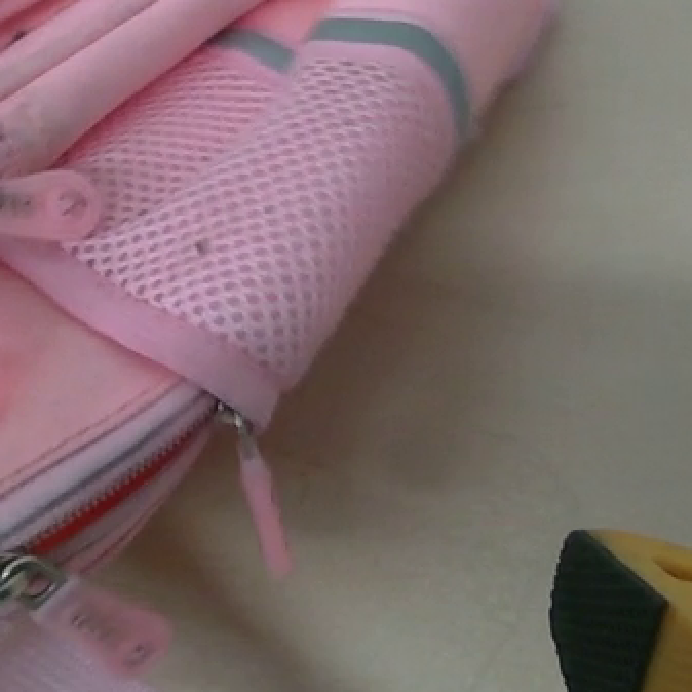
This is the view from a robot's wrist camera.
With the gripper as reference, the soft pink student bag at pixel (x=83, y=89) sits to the left.
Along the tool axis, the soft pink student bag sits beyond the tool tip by 4 inches.
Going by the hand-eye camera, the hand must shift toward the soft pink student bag up.
